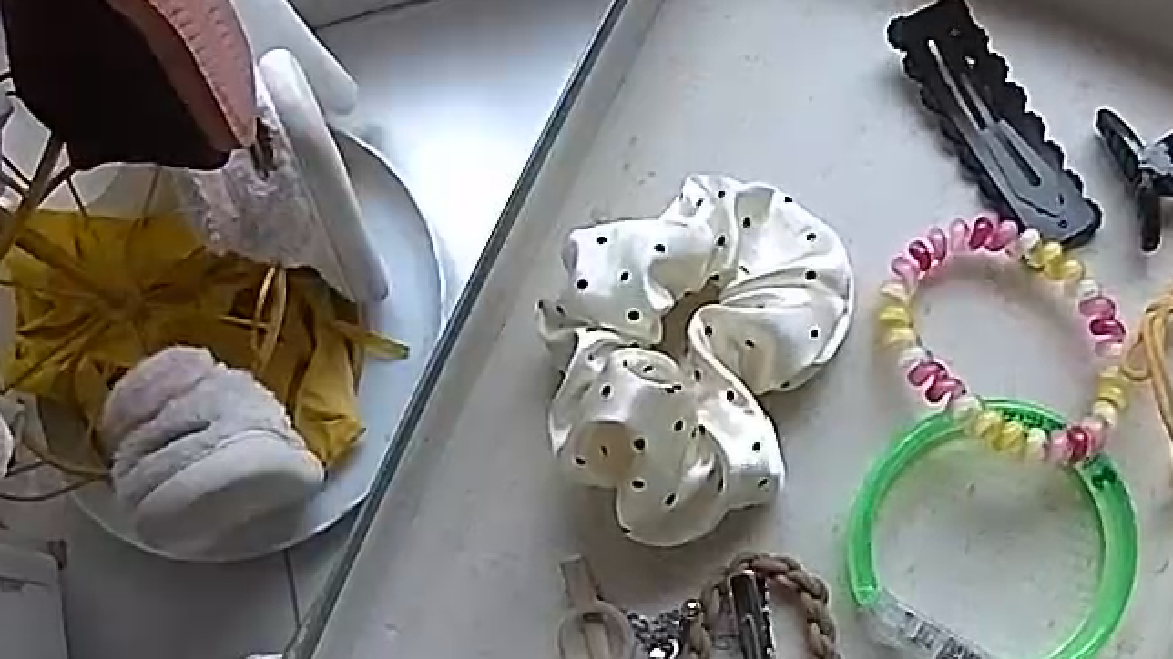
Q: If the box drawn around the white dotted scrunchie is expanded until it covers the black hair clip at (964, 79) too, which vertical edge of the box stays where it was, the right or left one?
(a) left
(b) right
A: a
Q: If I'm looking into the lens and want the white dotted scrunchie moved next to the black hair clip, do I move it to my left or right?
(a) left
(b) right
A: a
